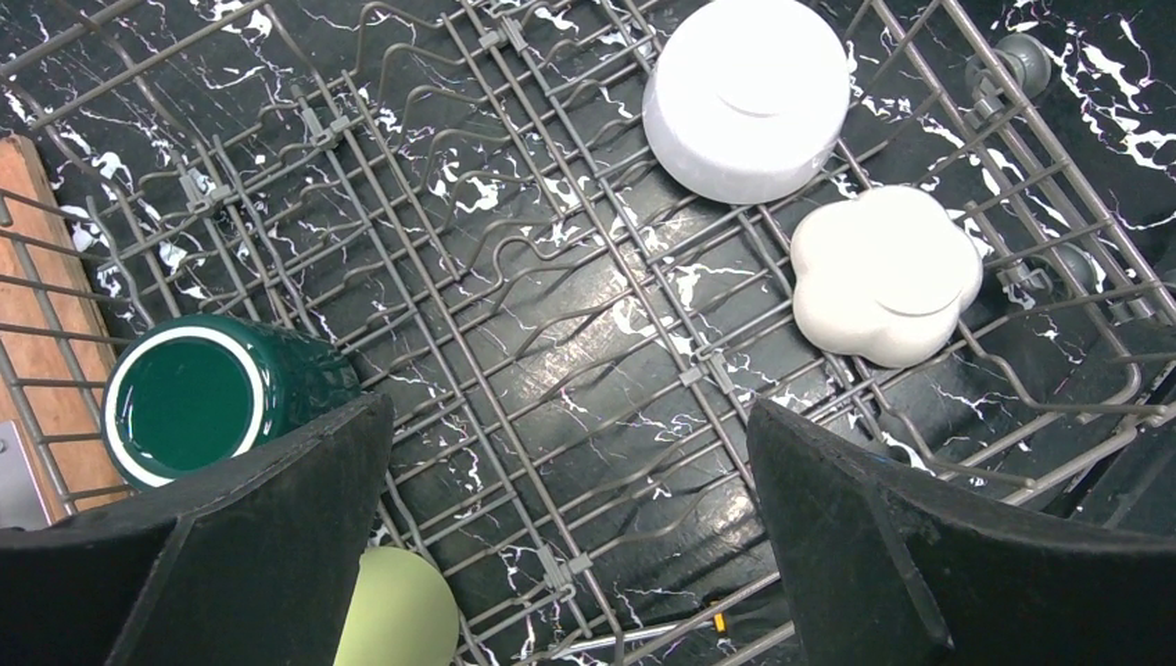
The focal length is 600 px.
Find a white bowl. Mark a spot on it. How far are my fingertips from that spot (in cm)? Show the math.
Where the fingertips would meet: pixel (567, 410), depth ≈ 14.9 cm
White bowl: pixel (749, 82), depth ≈ 28.6 cm
Ahead = object depth - fingertip depth = 28.6 - 14.9 = 13.7 cm
Right of the fingertips ≈ 8.5 cm
Down from the fingertips ≈ -14.1 cm
Straight-line distance = sqrt(ahead^2 + right^2 + down^2) = sqrt(13.7^2 + 8.5^2 + (-14.1)^2) = 21.4 cm
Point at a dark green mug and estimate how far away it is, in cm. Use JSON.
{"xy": [222, 380], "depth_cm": 25.5}
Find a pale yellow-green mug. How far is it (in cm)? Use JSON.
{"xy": [402, 613], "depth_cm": 27.8}
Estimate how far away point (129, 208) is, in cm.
36.4
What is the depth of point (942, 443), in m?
0.32
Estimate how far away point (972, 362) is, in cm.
32.3
